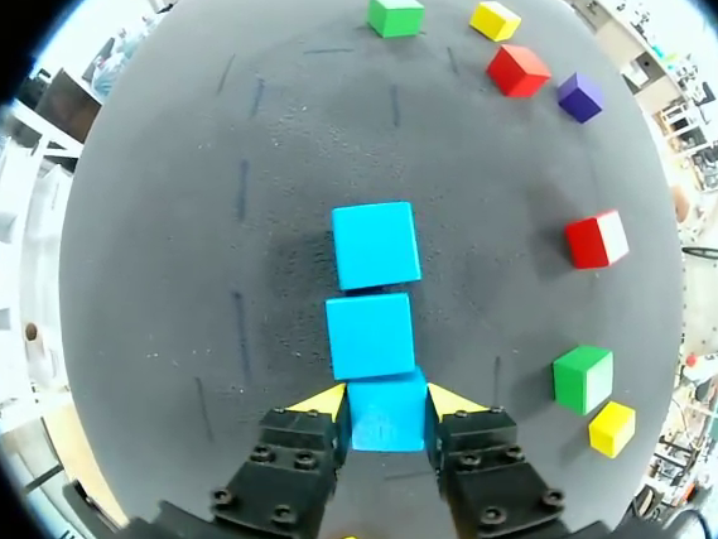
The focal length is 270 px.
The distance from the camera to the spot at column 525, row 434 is 0.116 m.
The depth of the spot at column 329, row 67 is 0.136 m.
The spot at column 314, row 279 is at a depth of 0.123 m.
